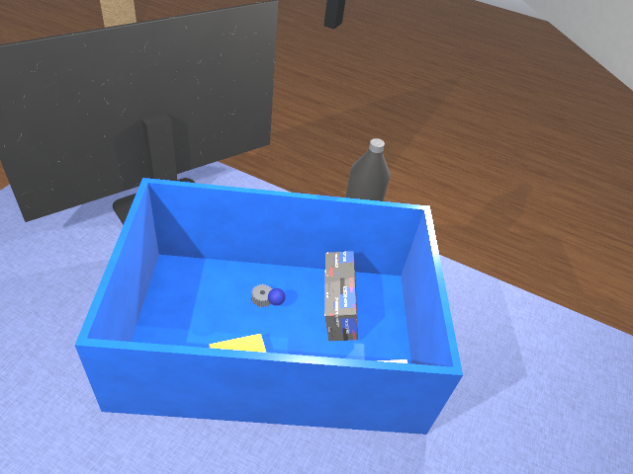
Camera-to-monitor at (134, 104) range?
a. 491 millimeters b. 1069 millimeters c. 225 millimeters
b. 1069 millimeters
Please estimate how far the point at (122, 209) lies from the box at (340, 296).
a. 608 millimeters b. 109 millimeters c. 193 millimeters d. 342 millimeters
a. 608 millimeters
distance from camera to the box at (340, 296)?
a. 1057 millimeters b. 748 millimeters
a. 1057 millimeters
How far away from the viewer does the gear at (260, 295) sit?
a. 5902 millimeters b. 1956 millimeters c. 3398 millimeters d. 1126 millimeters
d. 1126 millimeters
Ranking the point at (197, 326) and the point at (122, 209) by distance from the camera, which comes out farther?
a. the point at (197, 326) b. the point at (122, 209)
b. the point at (122, 209)
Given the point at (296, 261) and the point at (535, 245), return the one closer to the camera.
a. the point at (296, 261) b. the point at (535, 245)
a. the point at (296, 261)
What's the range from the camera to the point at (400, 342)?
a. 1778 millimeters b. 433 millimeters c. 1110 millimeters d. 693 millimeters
c. 1110 millimeters
